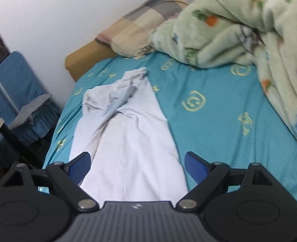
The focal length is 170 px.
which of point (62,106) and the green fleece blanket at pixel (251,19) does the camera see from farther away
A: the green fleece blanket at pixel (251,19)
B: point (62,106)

B

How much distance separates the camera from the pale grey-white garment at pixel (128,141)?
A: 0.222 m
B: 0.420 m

B

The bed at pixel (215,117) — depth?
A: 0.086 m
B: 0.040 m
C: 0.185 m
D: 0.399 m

D

